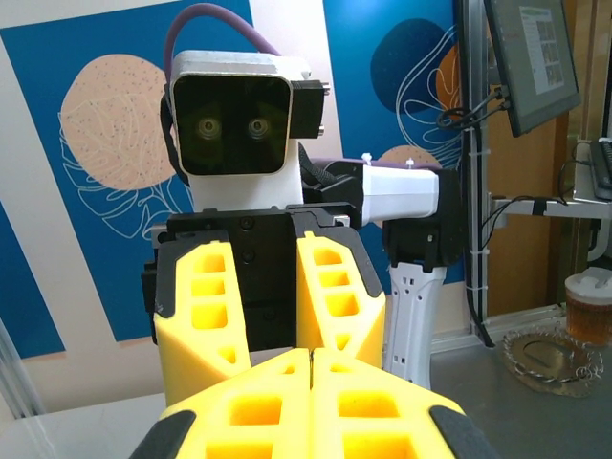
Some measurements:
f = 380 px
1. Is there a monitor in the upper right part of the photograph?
Yes, a monitor is visible in the upper right part of the photograph.
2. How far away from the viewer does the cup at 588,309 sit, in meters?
In camera coordinates, the cup at 588,309 has a depth of 0.721 m.
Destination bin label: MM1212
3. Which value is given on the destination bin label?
The value given on the destination bin label is MM1212.
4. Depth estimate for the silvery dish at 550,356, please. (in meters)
The camera sees the silvery dish at 550,356 at a depth of 0.729 m.
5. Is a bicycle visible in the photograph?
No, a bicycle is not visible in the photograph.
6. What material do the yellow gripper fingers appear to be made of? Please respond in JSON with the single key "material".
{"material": "plastic"}
